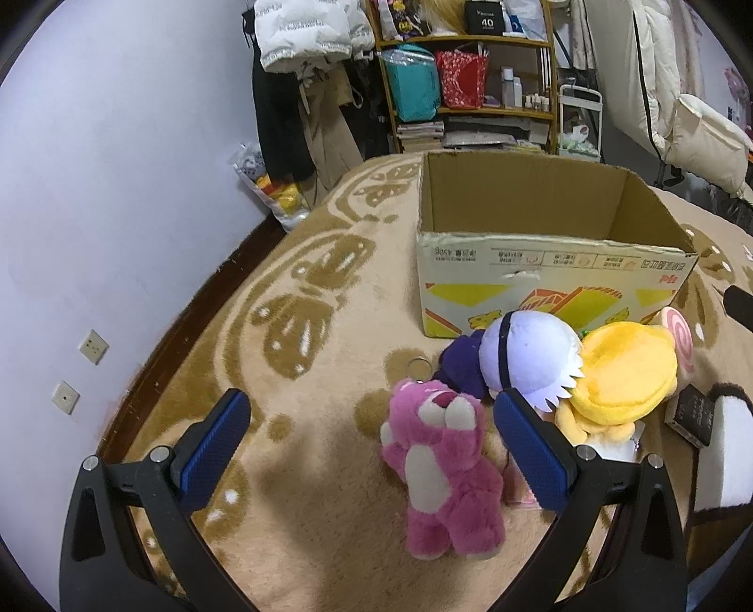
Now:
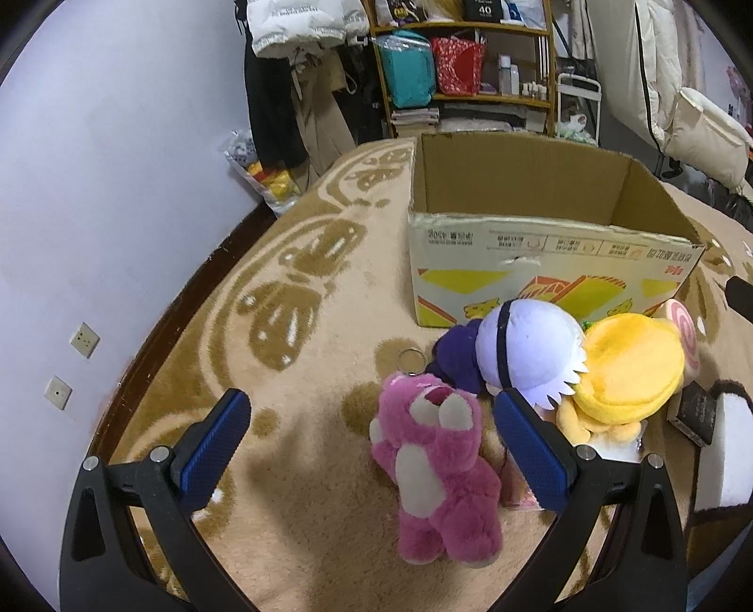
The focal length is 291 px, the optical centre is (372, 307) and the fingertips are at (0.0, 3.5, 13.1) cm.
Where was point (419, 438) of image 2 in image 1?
[427, 438]
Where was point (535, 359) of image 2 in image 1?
[533, 365]
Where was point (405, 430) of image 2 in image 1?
[414, 431]
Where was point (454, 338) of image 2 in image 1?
[459, 348]
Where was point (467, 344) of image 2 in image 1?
[471, 353]
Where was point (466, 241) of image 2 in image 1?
[470, 257]
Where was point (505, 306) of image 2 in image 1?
[506, 317]
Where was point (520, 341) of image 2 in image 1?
[519, 349]
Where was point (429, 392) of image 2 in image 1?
[436, 396]
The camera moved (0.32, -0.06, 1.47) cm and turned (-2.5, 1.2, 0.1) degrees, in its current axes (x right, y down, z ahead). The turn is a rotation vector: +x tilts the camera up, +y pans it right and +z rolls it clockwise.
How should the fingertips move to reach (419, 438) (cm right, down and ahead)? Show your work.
Match in image 1: (427, 438)
Lens distortion: too large to triangulate
Depth by eye: about 13.6 cm
Right of the camera: about 2.4 cm
Down from the camera: about 6.6 cm
Offset = (right, down, depth) - fingertips = (2.4, 6.6, 13.6) - (0.0, 3.5, 13.1) = (2.4, 3.1, 0.5) cm
If I closed now, would that point be between the fingertips? no
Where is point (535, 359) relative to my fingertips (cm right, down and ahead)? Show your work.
Match in image 1: (533, 365)
Lens distortion: too large to triangulate
Depth by eye: about 13.9 cm
Right of the camera: about 8.9 cm
Down from the camera: about 2.8 cm
Offset = (right, down, depth) - fingertips = (8.9, 2.8, 13.9) - (0.0, 3.5, 13.1) = (8.9, -0.7, 0.8) cm
If I closed now, would that point be between the fingertips? no
